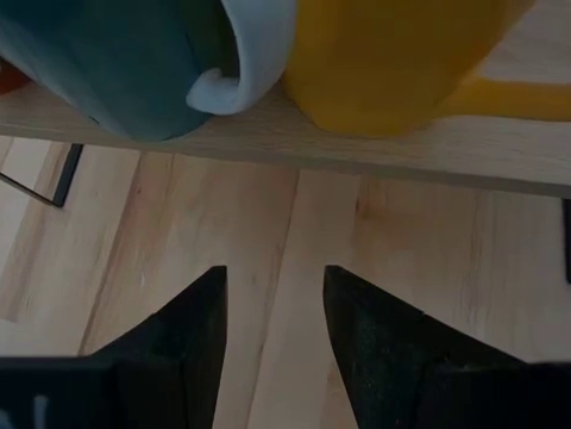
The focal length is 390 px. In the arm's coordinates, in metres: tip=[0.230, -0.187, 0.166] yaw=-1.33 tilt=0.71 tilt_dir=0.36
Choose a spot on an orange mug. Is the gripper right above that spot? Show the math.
Orange mug: pixel (397, 60)
Where the gripper would land: (286, 328)
Error right in the picture ~ 0.030 m
Error up in the picture ~ 0.046 m
Picture right, in the arm's axes = (cos(yaw), sin(yaw)) = (cos(-1.33), sin(-1.33)) = (0.238, -0.971)
Picture up, in the arm's axes = (-sin(yaw), cos(yaw)) = (0.971, 0.238)
Move = error right * picture right + error up * picture up = 0.030 * (0.238, -0.971) + 0.046 * (0.971, 0.238) = (0.052, -0.018) m
Goal = tip + move = (0.230, -0.187) + (0.052, -0.018) = (0.282, -0.205) m
Distance to move = sqrt(0.052**2 + (-0.018)**2) = 0.055 m
Lined up (within 0.02 m)? 0.055 >= 0.02, so no
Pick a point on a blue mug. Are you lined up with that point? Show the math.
Blue mug: pixel (125, 60)
Where the gripper would land: (286, 328)
Error right in the picture ~ -0.041 m
Error up in the picture ~ 0.059 m
Picture right, in the arm's axes = (cos(yaw), sin(yaw)) = (cos(-1.33), sin(-1.33)) = (0.238, -0.971)
Picture up, in the arm's axes = (-sin(yaw), cos(yaw)) = (0.971, 0.238)
Move = error right * picture right + error up * picture up = -0.041 * (0.238, -0.971) + 0.059 * (0.971, 0.238) = (0.048, 0.054) m
Goal = tip + move = (0.230, -0.187) + (0.048, 0.054) = (0.278, -0.133) m
Distance to move = sqrt(0.048**2 + 0.054**2) = 0.072 m
Lined up (within 0.02 m)? 0.072 >= 0.02, so no
